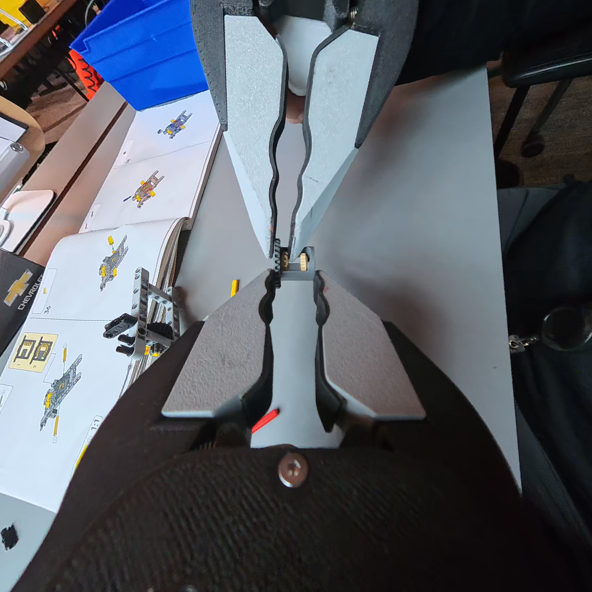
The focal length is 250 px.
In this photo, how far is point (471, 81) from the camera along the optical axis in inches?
9.02

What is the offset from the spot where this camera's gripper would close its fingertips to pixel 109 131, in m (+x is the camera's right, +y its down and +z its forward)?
(-0.345, -0.290, 0.308)

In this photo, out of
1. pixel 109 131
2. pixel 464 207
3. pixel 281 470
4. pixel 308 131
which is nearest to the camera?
pixel 281 470

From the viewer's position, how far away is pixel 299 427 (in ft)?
0.520

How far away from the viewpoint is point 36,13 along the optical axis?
4.183ft

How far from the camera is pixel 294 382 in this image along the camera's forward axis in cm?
17.1

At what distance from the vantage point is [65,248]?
1.002 ft

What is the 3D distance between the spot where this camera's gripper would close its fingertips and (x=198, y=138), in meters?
0.303

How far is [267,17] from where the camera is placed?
0.343ft

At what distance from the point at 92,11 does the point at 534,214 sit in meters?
2.468

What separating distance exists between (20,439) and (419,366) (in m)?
0.339

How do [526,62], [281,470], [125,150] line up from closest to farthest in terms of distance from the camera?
[281,470] → [526,62] → [125,150]

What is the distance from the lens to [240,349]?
0.269 ft

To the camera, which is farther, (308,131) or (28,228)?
(28,228)

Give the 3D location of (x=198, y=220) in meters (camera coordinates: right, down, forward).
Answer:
(-0.107, -0.083, 0.274)

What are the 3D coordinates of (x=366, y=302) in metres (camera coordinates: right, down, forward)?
(0.050, 0.005, 0.178)

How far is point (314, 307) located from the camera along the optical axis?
0.189m

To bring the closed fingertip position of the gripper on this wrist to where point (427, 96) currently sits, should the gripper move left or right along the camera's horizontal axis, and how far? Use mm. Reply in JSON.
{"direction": "right", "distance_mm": 126}

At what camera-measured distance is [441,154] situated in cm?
20.8

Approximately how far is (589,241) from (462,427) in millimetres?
176

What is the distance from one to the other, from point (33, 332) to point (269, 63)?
35.6cm

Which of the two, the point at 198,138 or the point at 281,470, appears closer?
the point at 281,470

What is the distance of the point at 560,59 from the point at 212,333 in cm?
37.1

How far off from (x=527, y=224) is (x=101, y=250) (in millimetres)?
469

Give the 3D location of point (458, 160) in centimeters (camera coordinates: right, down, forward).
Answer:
(13.1, -10.9, 20.0)

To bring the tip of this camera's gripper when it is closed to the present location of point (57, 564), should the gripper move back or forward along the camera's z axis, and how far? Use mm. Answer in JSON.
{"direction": "back", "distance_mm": 111}
